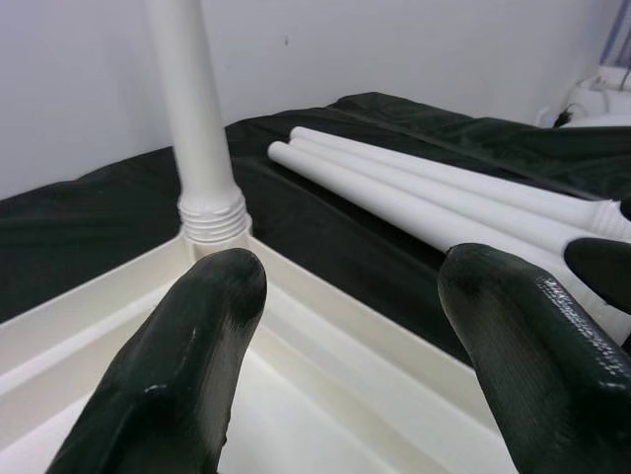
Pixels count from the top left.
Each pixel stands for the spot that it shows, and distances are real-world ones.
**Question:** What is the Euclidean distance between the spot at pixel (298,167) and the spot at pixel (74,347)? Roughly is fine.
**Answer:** About 28cm.

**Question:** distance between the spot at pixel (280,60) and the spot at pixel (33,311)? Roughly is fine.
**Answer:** They're about 46cm apart.

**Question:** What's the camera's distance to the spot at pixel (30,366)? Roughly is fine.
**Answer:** Approximately 25cm.

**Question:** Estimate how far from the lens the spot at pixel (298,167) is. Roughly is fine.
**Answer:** About 45cm from the camera.

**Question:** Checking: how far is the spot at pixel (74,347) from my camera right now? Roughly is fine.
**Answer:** Looks like 26cm.

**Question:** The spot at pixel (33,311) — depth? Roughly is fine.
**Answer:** The spot at pixel (33,311) sits about 24cm away.

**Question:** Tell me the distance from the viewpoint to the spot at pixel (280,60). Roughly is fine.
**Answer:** About 57cm from the camera.

